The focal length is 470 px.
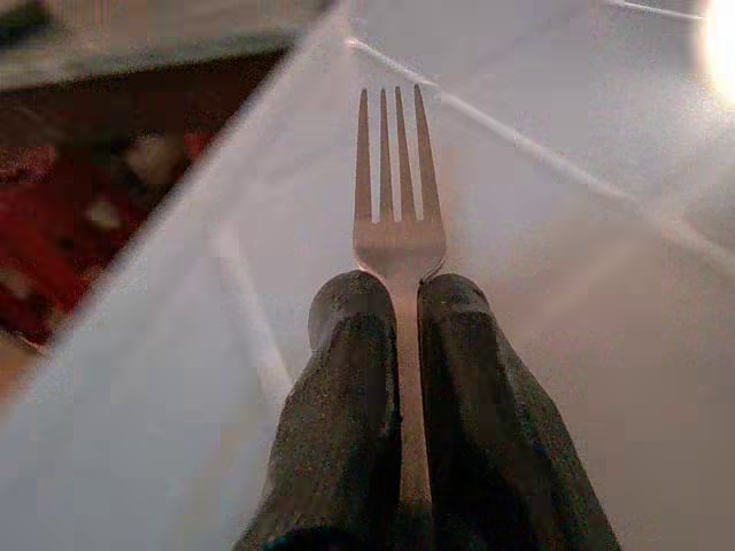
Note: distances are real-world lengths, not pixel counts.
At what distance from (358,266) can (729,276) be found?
81 millimetres

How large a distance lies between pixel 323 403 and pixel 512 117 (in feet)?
0.356

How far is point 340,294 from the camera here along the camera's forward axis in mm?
88

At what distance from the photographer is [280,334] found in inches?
4.40

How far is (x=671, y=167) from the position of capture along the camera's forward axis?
0.113m

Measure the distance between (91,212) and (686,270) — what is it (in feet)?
3.296

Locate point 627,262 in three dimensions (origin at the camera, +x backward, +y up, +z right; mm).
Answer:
(-104, 2, 58)

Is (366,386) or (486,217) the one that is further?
(486,217)

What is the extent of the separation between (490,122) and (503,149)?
0.012 meters

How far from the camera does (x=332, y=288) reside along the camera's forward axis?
0.304 ft

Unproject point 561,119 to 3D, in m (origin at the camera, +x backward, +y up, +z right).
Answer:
(-0.131, 0.043, 0.055)

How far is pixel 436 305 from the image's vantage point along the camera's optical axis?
0.272ft

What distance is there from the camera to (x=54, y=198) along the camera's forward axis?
2.789 ft

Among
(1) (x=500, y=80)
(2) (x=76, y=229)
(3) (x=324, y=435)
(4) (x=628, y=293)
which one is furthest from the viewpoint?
(2) (x=76, y=229)

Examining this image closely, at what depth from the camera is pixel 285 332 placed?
0.112 m

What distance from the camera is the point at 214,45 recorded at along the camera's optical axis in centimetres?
33.8

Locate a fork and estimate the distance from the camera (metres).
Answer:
(399,243), 0.113 metres

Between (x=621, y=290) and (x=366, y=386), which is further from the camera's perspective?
(x=621, y=290)
